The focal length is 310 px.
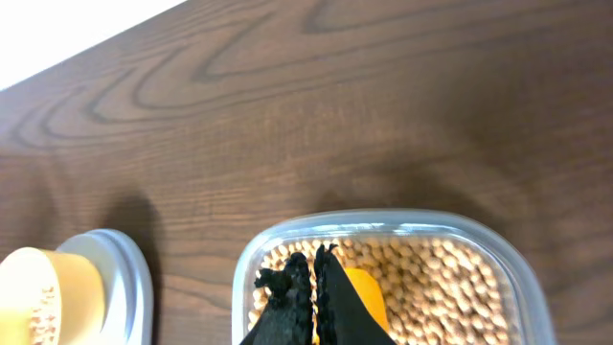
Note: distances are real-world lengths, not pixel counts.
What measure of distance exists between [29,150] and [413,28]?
56.8 cm

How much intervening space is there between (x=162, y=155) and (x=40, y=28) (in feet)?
0.88

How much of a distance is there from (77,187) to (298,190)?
1.071ft

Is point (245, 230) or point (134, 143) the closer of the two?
point (245, 230)

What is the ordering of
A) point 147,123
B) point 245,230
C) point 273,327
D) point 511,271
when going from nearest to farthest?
point 273,327
point 511,271
point 245,230
point 147,123

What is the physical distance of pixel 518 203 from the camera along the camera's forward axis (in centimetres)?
19.8

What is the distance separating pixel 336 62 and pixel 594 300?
23.7cm

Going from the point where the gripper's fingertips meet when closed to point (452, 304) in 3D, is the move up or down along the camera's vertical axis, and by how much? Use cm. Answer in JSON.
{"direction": "down", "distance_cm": 3.7}

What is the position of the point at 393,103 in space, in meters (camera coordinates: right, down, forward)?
(0.070, -0.053, 0.244)

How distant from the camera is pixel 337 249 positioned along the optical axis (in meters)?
0.19

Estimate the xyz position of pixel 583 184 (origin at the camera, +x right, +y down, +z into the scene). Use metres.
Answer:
(0.169, 0.008, 0.186)

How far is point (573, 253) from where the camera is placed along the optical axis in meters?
0.18

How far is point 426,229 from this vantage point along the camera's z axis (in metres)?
0.16

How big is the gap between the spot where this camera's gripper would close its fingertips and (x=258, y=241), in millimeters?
101

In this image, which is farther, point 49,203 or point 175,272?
point 49,203

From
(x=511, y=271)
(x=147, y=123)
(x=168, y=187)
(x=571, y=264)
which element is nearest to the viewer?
(x=511, y=271)

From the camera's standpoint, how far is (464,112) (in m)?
0.22

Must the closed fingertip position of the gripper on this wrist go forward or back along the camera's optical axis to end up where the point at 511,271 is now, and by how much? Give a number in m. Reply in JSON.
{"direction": "forward", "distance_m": 0.042}

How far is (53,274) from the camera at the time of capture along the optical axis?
25.6 cm

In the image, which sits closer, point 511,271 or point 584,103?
point 511,271

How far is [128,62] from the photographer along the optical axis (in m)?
0.40

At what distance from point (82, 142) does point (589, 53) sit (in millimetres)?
531

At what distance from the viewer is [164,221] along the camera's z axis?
329 mm

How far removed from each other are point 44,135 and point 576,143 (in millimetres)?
625

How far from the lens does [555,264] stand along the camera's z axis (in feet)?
0.61

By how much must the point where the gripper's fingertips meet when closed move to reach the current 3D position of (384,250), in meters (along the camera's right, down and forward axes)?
(0.049, 0.013, 0.092)

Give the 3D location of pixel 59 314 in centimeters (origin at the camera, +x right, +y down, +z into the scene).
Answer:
(-19.5, 11.5, 24.6)
